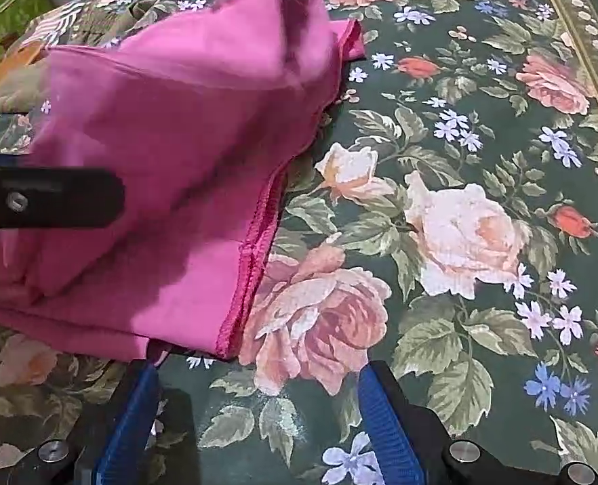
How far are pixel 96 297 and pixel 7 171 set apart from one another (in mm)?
66

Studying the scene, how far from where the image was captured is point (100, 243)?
5.45 inches

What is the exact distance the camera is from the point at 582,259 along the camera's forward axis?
145 mm

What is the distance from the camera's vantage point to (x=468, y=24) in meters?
0.24

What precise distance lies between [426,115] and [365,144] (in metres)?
0.04

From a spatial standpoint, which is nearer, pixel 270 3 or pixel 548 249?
pixel 548 249

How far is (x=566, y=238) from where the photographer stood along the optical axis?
0.501 feet

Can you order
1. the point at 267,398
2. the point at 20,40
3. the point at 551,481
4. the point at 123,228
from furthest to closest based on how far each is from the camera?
the point at 20,40
the point at 123,228
the point at 267,398
the point at 551,481

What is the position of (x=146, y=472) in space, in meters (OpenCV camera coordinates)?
(-0.043, 0.066, 0.101)

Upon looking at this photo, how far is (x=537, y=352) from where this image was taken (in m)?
0.13

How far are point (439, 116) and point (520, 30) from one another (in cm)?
13.4

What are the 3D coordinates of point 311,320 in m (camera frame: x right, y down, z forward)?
(0.004, 0.025, 0.136)

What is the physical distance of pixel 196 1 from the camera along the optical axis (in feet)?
1.09

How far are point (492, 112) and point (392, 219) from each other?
0.319 ft

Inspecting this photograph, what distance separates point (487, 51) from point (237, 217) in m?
0.20

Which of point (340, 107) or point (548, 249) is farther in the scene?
point (340, 107)

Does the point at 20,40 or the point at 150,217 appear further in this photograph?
the point at 20,40

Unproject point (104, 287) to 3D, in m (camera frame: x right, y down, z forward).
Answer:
(-0.071, 0.016, 0.141)

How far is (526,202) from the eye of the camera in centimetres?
16.6

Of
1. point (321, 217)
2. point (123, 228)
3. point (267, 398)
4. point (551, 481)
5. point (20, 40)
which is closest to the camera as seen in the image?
point (551, 481)

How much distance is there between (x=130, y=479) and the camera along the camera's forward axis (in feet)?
0.25

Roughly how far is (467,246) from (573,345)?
57 mm

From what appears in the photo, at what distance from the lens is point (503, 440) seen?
0.355 feet
